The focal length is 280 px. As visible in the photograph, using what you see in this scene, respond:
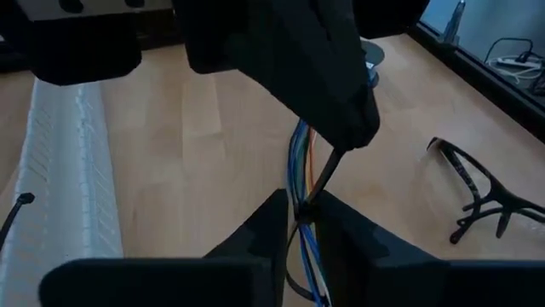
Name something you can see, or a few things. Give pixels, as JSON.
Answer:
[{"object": "cables", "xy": [300, 162]}, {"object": "black ziptie", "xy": [306, 211]}]

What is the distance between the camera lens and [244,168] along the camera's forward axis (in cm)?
26.8

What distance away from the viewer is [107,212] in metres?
0.226

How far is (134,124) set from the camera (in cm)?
31.9

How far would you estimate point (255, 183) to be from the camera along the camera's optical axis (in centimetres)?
25.6

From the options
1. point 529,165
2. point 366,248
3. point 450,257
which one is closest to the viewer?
point 366,248

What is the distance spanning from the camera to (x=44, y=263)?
0.637 feet

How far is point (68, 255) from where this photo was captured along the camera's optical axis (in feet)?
0.702

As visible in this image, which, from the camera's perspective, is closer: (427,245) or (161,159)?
(427,245)

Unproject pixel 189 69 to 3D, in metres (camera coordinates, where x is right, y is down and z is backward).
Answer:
(-0.122, -0.121, -0.392)

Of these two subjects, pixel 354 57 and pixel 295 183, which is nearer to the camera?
pixel 354 57

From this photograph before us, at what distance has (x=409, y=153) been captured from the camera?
0.882ft

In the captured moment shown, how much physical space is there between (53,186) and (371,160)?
0.954 ft

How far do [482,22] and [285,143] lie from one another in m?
2.599

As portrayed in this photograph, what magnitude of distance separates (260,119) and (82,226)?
0.196m

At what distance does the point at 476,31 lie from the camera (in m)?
2.017

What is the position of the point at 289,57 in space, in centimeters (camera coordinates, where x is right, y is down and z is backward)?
(0.4, -2.9, -8.3)

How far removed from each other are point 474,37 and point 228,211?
2429 mm
